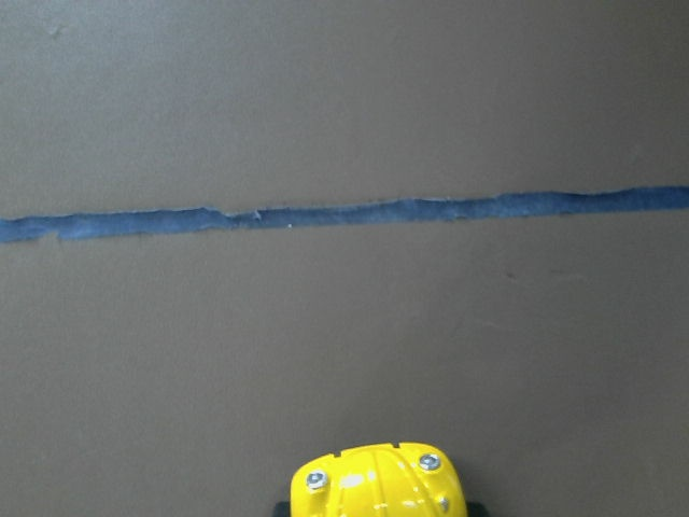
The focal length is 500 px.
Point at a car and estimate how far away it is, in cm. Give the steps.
Location: (391, 479)
Opposite edges: (292, 479), (458, 479)
Size in pixels = 458 − 292 = 166 px
Real size ≈ 4.6 cm
Distance = focal length × real size ÷ size in pixels = 500 × 4.6 ÷ 166 = 13.9 cm
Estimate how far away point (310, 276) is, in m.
0.177
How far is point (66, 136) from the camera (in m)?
0.182
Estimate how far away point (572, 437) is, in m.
0.170
